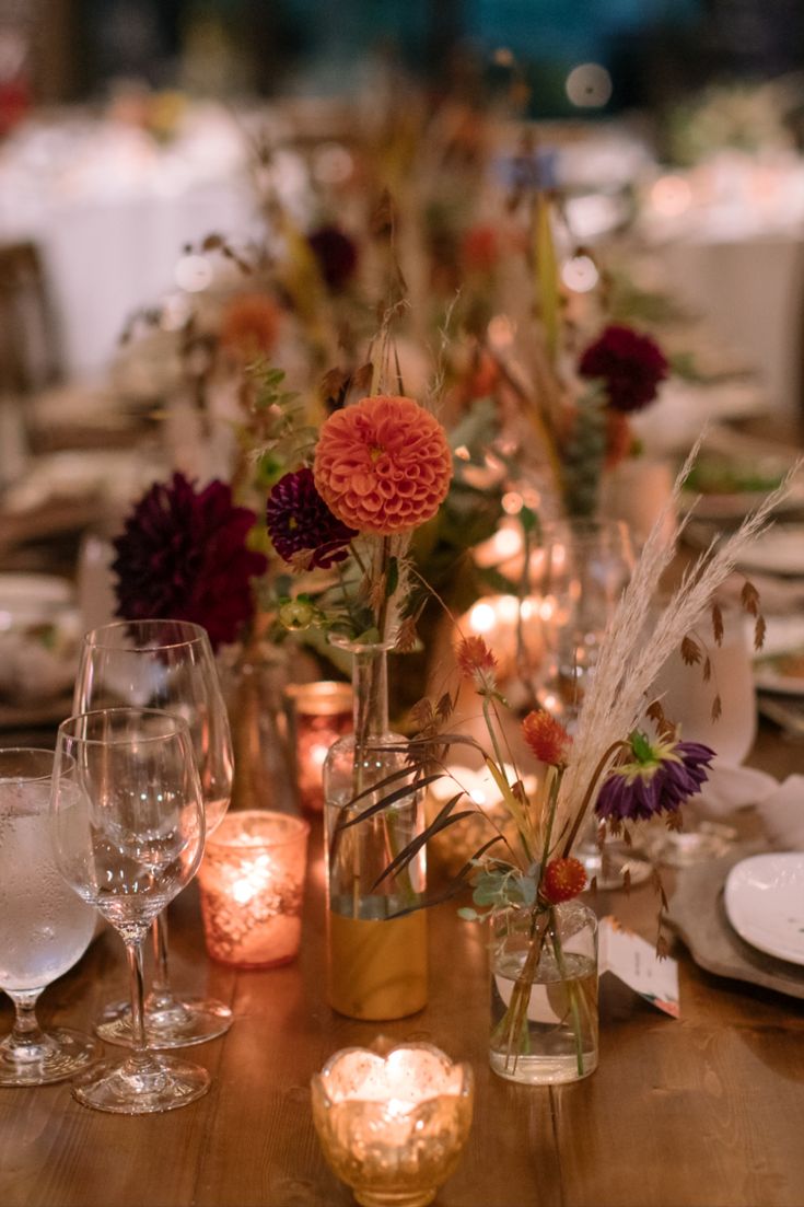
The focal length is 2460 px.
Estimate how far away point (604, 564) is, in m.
1.518
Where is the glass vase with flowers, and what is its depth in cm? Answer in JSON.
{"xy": [568, 797], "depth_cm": 113.8}
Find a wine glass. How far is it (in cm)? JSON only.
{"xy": [202, 707], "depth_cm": 123.0}
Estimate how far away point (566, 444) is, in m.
1.737
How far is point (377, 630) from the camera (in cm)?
118.9
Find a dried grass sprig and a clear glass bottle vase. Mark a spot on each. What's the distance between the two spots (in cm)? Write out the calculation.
Dried grass sprig: at (648, 647), depth ~ 111.6 cm
Clear glass bottle vase: at (368, 857), depth ~ 121.4 cm
Offset in the image plane ~ 16.6 cm
Depth offset = 121.4 - 111.6 = 9.8 cm
Total distance = sqrt(offset in the image plane**2 + depth offset**2) = sqrt(16.6**2 + 9.8**2) = 19.3 cm
